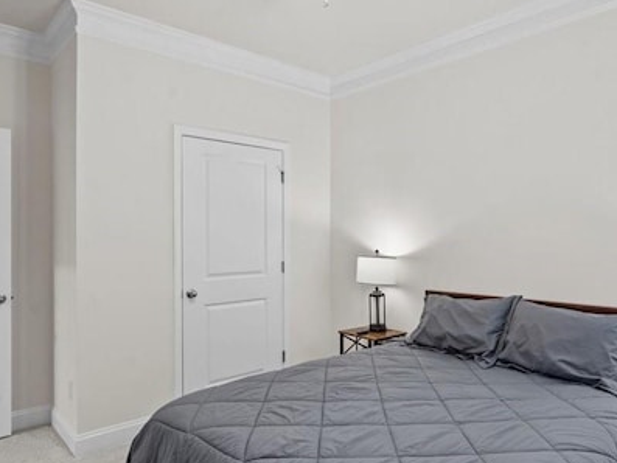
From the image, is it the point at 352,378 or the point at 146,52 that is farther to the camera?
the point at 146,52

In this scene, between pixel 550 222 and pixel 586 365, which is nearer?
pixel 586 365

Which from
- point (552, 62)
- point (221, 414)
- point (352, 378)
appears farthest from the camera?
point (552, 62)

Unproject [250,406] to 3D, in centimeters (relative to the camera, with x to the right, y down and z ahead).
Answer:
(-22, 70, 196)

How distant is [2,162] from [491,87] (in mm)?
3288

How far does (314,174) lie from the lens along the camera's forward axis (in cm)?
433

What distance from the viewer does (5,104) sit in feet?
11.4

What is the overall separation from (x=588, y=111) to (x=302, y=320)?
270 centimetres

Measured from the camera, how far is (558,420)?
175 centimetres

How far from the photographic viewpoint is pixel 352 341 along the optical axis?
154 inches

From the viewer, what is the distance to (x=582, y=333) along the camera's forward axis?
2.28 metres

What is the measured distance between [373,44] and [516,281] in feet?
6.45

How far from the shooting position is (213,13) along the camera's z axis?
3.10m

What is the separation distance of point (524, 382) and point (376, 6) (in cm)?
230

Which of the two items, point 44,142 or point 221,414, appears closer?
point 221,414

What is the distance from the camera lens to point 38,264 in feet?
11.7

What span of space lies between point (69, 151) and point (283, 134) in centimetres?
161

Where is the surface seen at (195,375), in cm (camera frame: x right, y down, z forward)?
(-81, 104, 357)

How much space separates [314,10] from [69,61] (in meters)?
1.60

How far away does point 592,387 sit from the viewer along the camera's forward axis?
2.11 m

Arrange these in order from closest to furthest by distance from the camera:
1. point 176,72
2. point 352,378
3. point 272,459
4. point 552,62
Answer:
point 272,459 < point 352,378 < point 552,62 < point 176,72

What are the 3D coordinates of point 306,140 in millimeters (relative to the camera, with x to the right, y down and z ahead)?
(-2, -799, 4266)

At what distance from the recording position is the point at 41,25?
10.9 feet
